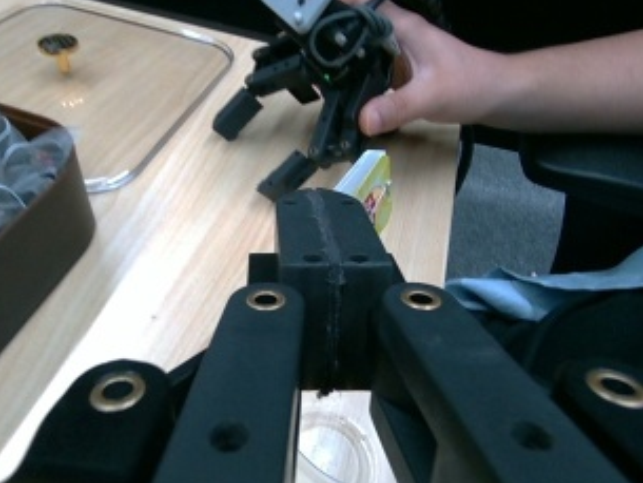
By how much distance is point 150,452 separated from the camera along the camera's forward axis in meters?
0.05

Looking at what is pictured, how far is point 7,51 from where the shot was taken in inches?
15.96

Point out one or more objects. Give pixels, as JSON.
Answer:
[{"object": "packet", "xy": [369, 184]}]

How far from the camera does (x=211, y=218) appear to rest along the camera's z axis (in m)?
0.31

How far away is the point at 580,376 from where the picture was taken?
65 mm

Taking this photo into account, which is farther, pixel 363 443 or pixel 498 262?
pixel 498 262

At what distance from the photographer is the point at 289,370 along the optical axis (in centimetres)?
6.2

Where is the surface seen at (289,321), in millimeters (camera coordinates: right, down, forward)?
(-5, 13, 74)

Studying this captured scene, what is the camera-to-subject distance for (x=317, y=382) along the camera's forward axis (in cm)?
9.3

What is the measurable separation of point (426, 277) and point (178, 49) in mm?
338

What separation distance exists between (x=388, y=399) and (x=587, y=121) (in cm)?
36.0

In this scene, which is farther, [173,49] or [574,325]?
[173,49]

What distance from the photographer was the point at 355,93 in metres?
0.30

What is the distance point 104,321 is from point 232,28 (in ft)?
1.17

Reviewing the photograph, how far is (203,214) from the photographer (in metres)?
0.31

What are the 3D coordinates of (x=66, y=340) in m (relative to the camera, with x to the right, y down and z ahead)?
(-0.139, 0.054, 0.237)

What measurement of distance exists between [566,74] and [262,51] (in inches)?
8.79
